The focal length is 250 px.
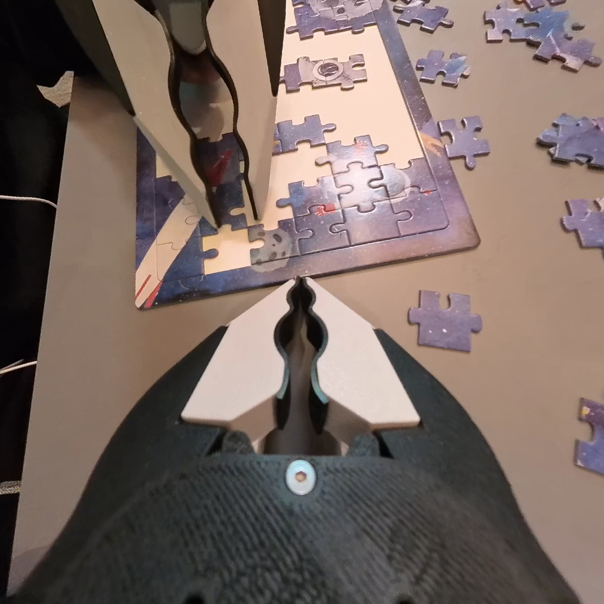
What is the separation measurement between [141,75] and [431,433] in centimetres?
18.2

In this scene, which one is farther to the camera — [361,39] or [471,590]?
[361,39]

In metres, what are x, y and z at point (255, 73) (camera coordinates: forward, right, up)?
(0.125, -0.023, 0.113)

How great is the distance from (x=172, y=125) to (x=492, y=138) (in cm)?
20.0

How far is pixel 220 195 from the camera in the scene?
0.176 metres

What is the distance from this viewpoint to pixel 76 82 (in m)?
0.218

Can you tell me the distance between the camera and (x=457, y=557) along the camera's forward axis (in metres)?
0.041

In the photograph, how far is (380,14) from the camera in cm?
20.8

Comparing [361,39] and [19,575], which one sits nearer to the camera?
[19,575]

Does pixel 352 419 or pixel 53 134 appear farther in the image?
pixel 53 134

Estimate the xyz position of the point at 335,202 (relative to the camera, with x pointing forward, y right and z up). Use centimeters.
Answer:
(16.8, 2.2, 6.6)

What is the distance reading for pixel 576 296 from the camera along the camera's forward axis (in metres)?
0.140

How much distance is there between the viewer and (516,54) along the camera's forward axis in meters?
0.188

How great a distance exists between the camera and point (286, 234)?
164 mm

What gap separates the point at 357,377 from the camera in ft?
0.248

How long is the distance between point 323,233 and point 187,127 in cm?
9.2

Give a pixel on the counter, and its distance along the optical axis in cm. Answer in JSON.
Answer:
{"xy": [98, 327], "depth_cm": 15.8}

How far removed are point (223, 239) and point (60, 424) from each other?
0.467 ft
